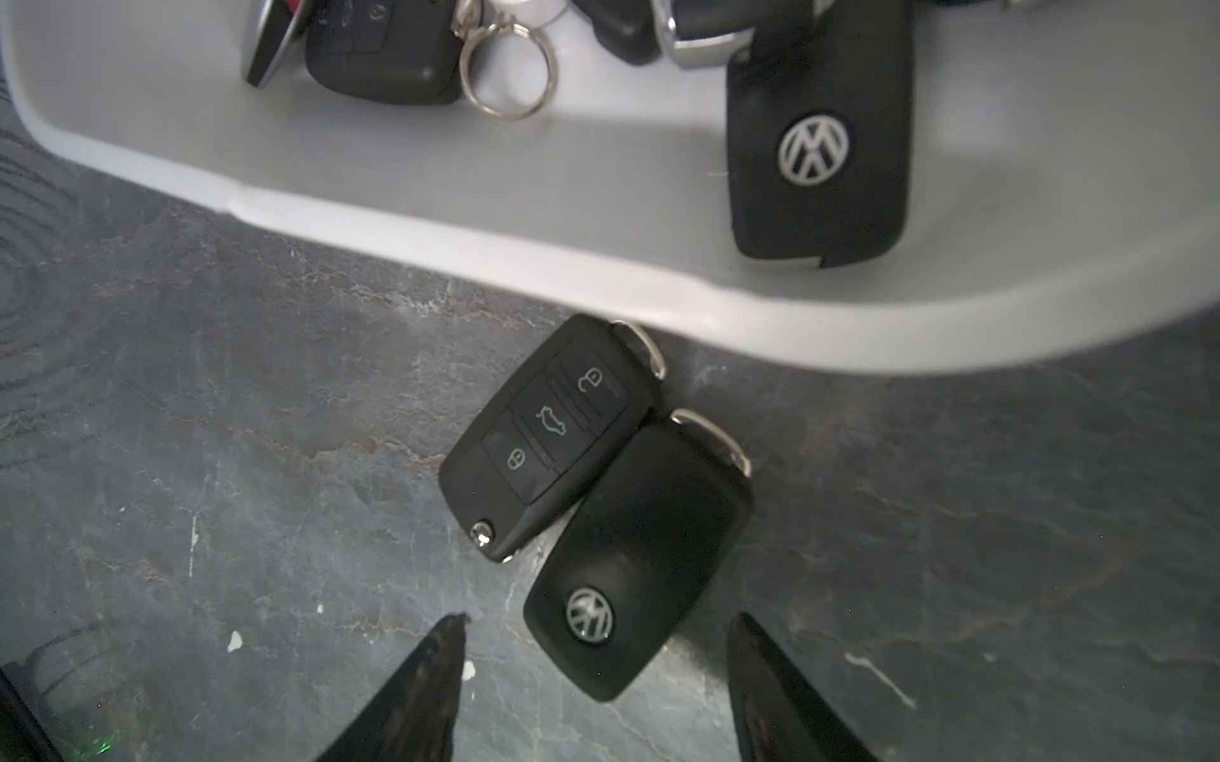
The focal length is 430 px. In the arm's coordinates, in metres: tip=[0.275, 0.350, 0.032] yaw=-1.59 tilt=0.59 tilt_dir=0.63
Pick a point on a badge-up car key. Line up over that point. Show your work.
Badge-up car key: pixel (638, 560)
Going straight down, the gripper lands at: (608, 610)
Offset right in the picture ≈ 0.007 m
Offset up in the picture ≈ 0.011 m
Picture right, in the arm's axes = (cos(yaw), sin(yaw)) = (cos(-1.59), sin(-1.59)) = (-0.019, -1.000)
Picture up, in the arm's axes = (-sin(yaw), cos(yaw)) = (1.000, -0.019)
Move = offset right * picture right + offset up * picture up = 0.007 * (-0.019, -1.000) + 0.011 * (1.000, -0.019) = (0.011, -0.007) m
Target = tip + move = (0.275, 0.350) + (0.011, -0.007) = (0.286, 0.343) m
Length of the move = sqrt(0.011^2 + (-0.007)^2) = 0.013 m
Lined up to begin with (within 0.02 m)? 0.013 < 0.02, so yes
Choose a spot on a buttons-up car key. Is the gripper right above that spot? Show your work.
Buttons-up car key: pixel (552, 435)
Going straight down, the gripper lands at: (608, 610)
Offset right in the picture ≈ -0.015 m
Offset up in the picture ≈ 0.038 m
Picture right, in the arm's axes = (cos(yaw), sin(yaw)) = (cos(-1.59), sin(-1.59)) = (-0.019, -1.000)
Picture up, in the arm's axes = (-sin(yaw), cos(yaw)) = (1.000, -0.019)
Move = offset right * picture right + offset up * picture up = -0.015 * (-0.019, -1.000) + 0.038 * (1.000, -0.019) = (0.038, 0.014) m
Target = tip + move = (0.275, 0.350) + (0.038, 0.014) = (0.313, 0.364) m
Length of the move = sqrt(0.038^2 + 0.014^2) = 0.040 m
Lined up (within 0.02 m)? 0.040 >= 0.02, so no
